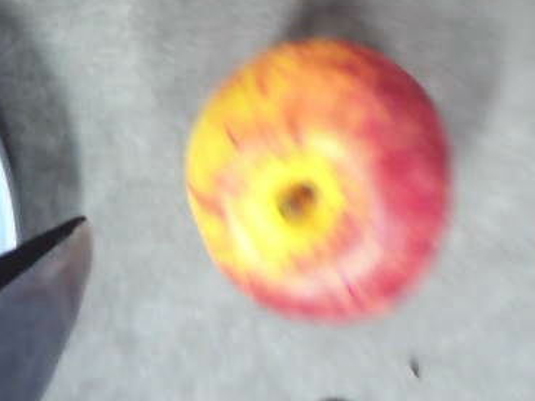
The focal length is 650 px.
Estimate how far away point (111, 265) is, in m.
0.24
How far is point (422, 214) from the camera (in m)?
0.16
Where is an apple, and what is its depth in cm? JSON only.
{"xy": [319, 160], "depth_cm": 15.9}
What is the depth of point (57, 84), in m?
0.24
